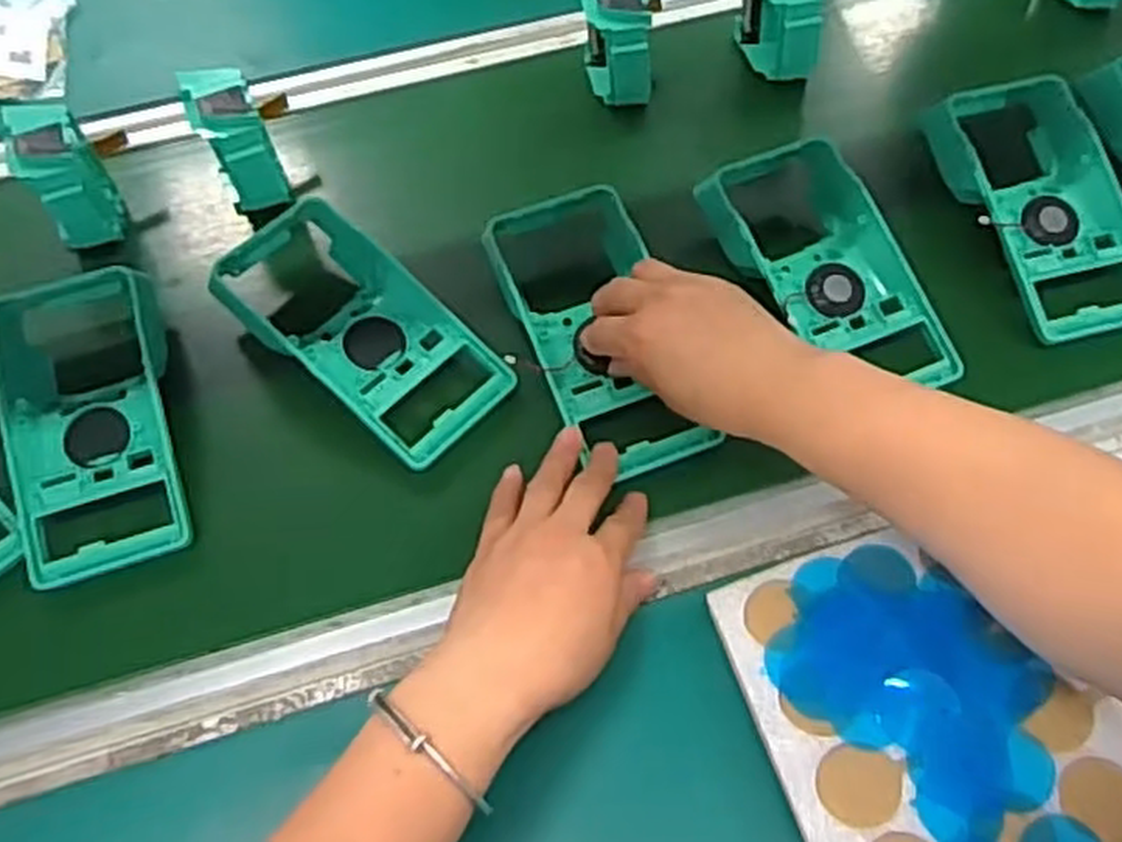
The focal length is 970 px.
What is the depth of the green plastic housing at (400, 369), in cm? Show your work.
Endpoints: (250, 235), (474, 425)
Actual size ≈ 16.9 cm
Size in the image = sqrt((474 - 250)^2 + (425 - 235)^2) = 294 px
Distance = focal length * actual size / size in the image = 970 * 16.9 / 294 = 55.8 cm
